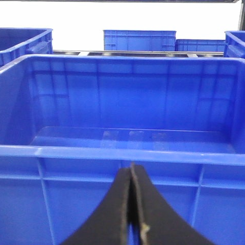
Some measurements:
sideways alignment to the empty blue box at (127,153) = 2 mm left
